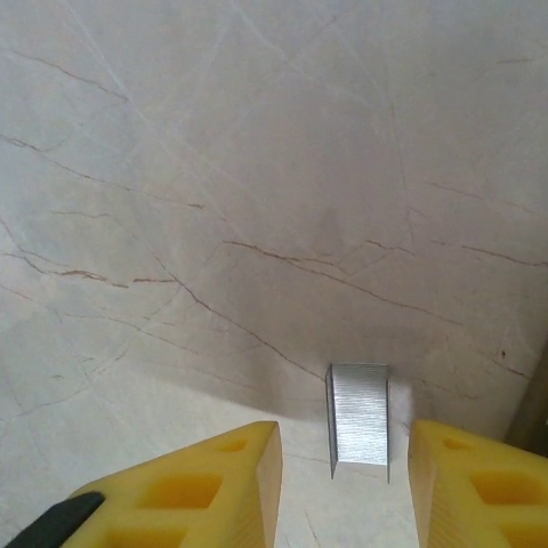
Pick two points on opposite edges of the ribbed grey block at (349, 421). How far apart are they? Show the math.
Real size ≈ 1.3 cm
Endpoints: (329, 421), (387, 421)
Size in pixels = 387 − 329 = 58 px
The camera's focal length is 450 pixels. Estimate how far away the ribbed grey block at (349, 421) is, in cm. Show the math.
Depth = focal length × real size ÷ size in pixels = 450 × 1.3 ÷ 58 = 10.1 cm
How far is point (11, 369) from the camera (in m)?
0.112
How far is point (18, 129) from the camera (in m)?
0.089
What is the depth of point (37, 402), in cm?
11.5
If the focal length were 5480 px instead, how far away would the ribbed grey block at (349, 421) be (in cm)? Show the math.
Depth = focal length × real size ÷ size in pixels = 5480 × 1.3 ÷ 58 = 122.8 cm
